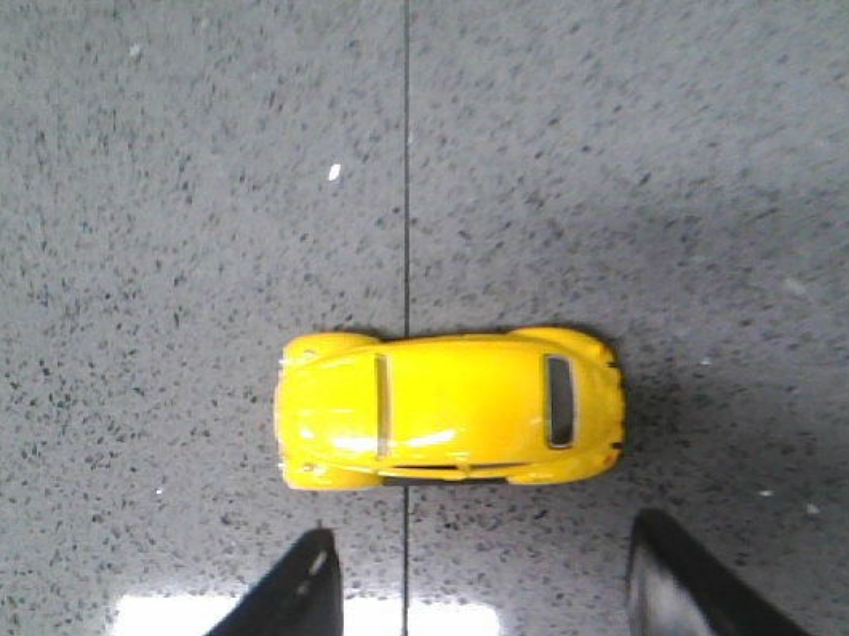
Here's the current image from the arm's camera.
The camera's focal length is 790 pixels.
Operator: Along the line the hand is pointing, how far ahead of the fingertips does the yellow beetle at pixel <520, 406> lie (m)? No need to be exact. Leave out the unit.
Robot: 0.10
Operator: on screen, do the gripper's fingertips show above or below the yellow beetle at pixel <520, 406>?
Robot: below
